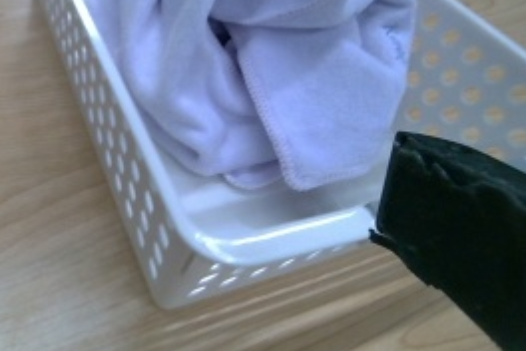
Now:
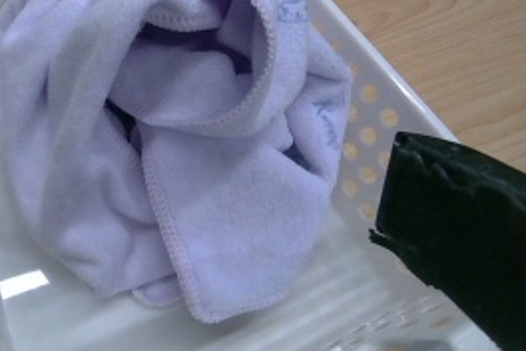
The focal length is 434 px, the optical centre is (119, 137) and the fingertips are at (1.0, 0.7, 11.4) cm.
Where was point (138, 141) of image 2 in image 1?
[233, 49]
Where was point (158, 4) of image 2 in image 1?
out of view
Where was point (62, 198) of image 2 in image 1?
[178, 73]
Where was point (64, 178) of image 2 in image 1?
[181, 56]
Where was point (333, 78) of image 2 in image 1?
[400, 3]
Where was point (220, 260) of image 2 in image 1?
[309, 135]
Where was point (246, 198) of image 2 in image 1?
[331, 83]
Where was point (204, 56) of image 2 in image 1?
out of view
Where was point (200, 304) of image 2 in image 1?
[293, 167]
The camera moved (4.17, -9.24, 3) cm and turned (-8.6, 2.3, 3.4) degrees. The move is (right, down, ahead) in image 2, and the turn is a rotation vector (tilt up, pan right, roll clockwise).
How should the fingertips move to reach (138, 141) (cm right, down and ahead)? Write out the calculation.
In image 1: (233, 49)
Lens distortion: small
Corrected for the turn = (233, 49) rotated by (8.6, -2.3, -3.4) degrees = (212, -27)
Parallax in y = -27 - 141 = -168 px
Pixels from centre = -27 - 137 = -164 px
Depth = (focal length * move down - pixels from centre * move ahead) / parallax = (434 * (-9.24) - (-164) * 3) / (-168) = (-4010.16 - (-492)) / (-168) = -3518.16 / (-168) = 20.9 cm
Right of the camera = (x - centre x) * depth / focal length = (138 - 119) * 20.9 / 434 = 0.9 cm
Down from the camera = (y - centre y) * depth / focal length = (141 - 137) * 20.9 / 434 = 0.2 cm
From the fingertips = (right, down, depth) - fingertips = (0.9, 0.2, 20.9) - (1.0, 0.7, 11.4) = (-0.1, -0.5, 9.5) cm
Between the fingers? no
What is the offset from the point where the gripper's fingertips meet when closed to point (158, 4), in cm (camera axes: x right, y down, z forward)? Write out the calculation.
In image 1: out of view, so can't triangulate
Depth: about 16.4 cm
Right of the camera = (x - centre x) * depth / focal length = (158 - 119) * 16.4 / 434 = 1.5 cm
Down from the camera = (y - centre y) * depth / focal length = (4 - 137) * 16.4 / 434 = -5.0 cm
From the fingertips = (right, down, depth) - fingertips = (1.5, -5.0, 16.4) - (1.0, 0.7, 11.4) = (0.5, -5.7, 5.0) cm
Between the fingers? no
